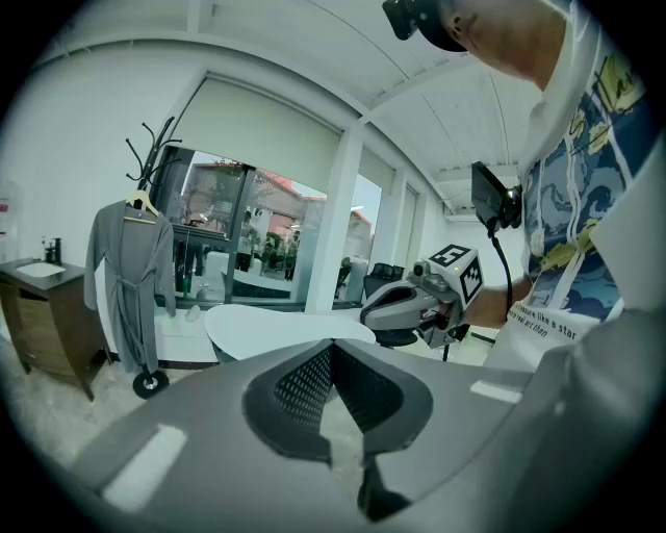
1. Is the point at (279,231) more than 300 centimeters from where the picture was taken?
No.
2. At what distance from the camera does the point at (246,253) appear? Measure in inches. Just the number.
54
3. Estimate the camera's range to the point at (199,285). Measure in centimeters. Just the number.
113
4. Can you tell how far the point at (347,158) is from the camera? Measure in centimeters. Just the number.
140
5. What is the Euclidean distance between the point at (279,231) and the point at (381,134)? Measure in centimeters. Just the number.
176
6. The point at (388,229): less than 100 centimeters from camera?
No.
